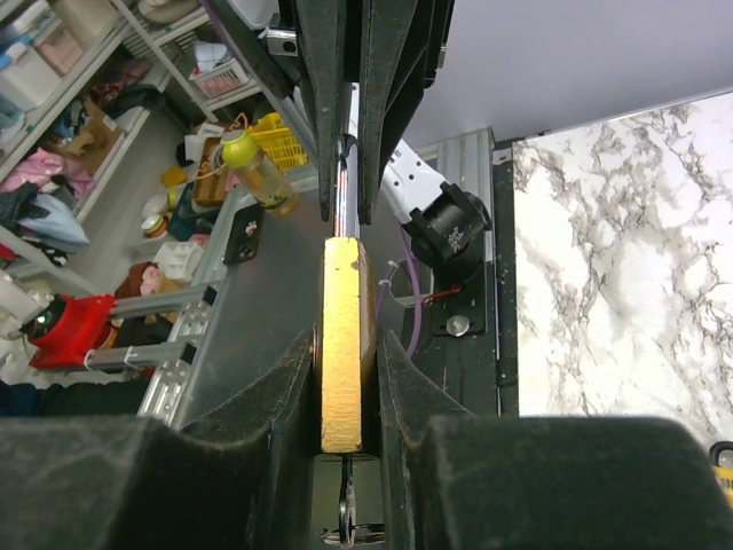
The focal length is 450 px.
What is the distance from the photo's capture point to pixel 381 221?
74.9 centimetres

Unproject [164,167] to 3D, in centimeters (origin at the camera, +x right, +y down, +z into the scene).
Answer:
(-121.7, -65.0, 265.1)

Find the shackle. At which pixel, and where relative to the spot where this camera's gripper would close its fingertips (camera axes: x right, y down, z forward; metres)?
(348,195), offset (-0.001, -0.047, 0.004)

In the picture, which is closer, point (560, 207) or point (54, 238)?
point (560, 207)

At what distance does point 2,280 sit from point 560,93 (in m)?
1.00

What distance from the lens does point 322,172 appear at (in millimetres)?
159

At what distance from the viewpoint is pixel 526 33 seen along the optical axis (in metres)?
0.63

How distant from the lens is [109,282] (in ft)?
7.32

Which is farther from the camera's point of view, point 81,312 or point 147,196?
point 147,196

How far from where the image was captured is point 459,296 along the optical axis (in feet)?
1.97

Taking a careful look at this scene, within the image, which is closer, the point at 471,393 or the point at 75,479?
the point at 75,479

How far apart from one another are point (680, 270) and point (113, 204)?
8.221 ft

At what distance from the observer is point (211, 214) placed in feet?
7.02

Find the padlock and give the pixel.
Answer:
(341,390)

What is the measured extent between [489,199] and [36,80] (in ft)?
6.48

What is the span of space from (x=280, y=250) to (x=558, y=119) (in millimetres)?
527

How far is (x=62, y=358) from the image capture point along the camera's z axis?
0.85m

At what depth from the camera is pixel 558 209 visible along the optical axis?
618 millimetres

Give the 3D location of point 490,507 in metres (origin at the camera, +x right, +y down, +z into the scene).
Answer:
(0.008, 0.015, 0.030)
